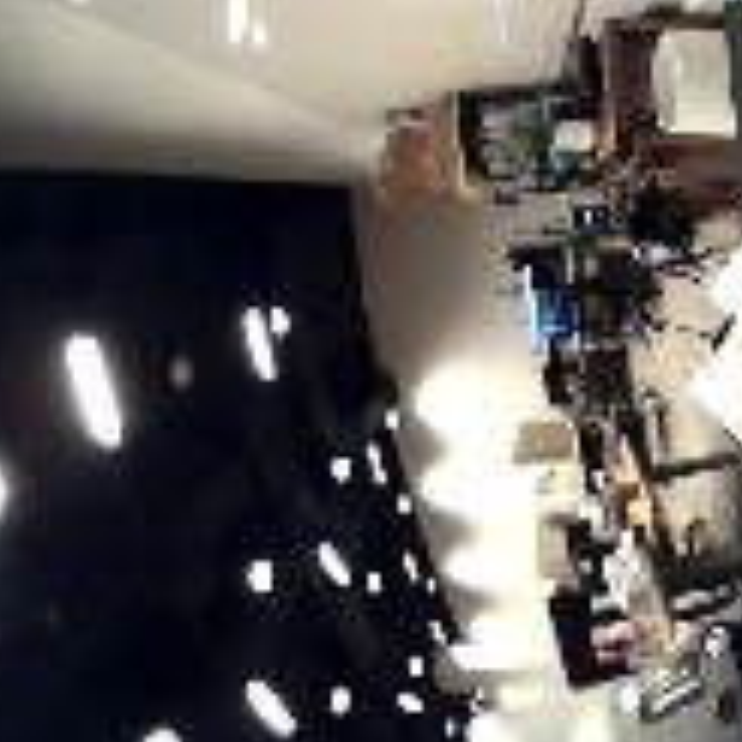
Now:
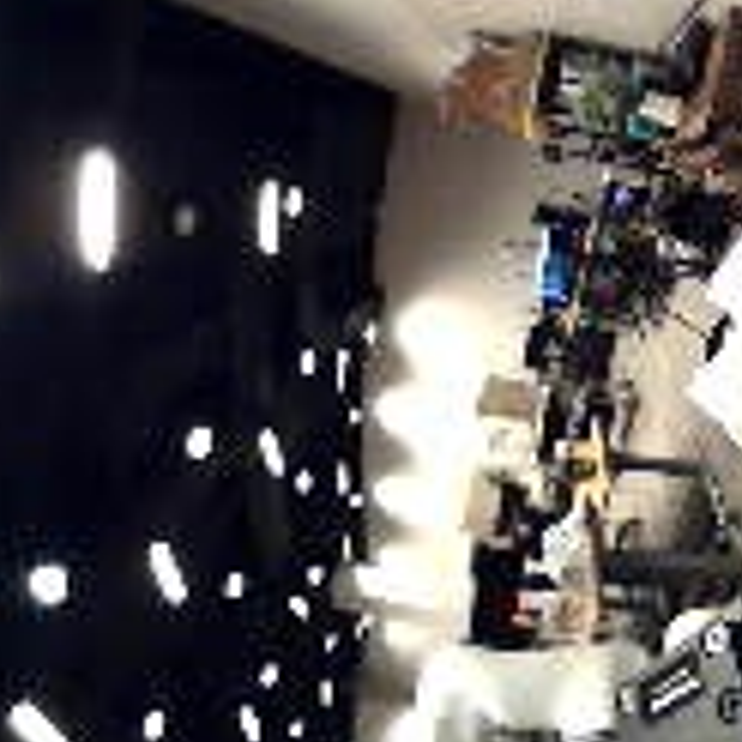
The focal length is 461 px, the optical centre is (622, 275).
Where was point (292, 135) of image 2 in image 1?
[256, 259]
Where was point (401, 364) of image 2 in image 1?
[431, 441]
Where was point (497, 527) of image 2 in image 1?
[571, 569]
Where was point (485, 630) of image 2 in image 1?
[583, 673]
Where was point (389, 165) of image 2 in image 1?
[359, 257]
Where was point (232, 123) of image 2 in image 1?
[194, 266]
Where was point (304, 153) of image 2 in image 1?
[273, 272]
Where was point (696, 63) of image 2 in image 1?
[593, 80]
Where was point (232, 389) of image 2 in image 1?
[276, 516]
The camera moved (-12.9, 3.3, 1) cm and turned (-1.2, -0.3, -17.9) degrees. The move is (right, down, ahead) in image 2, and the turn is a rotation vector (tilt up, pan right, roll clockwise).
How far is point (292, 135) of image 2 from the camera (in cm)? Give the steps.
Same point in image 1: (256, 259)
Lens distortion: too large to triangulate
Depth ≈ 396.5 cm
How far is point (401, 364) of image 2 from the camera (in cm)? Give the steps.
Same point in image 1: (431, 441)
Lens distortion: too large to triangulate
Depth ≈ 603.7 cm
